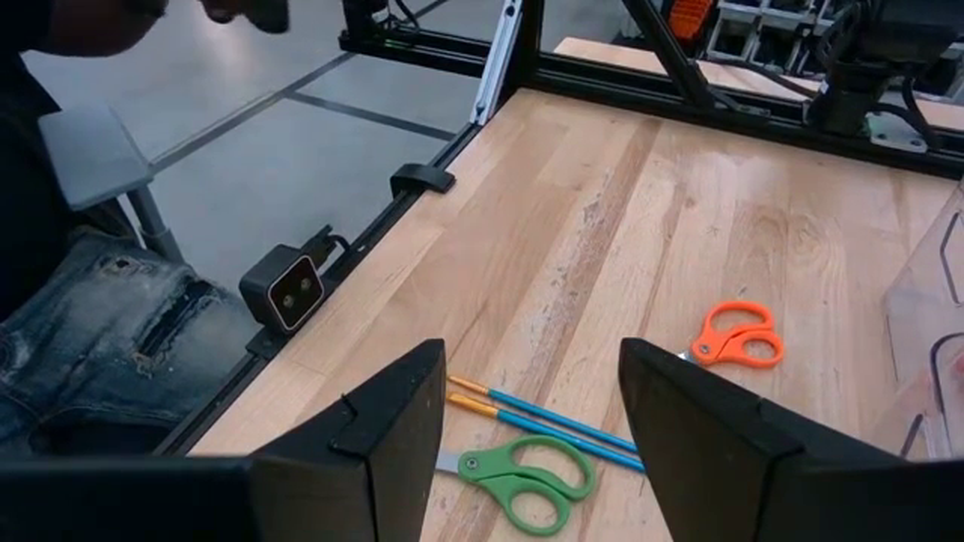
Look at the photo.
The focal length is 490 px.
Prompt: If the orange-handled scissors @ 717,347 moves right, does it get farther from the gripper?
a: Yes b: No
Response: a

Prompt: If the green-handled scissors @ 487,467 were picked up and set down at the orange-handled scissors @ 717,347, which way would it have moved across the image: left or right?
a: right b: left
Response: a

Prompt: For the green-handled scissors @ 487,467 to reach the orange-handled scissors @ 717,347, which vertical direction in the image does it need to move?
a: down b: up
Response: b

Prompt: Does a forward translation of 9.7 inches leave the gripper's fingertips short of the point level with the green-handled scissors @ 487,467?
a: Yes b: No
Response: b

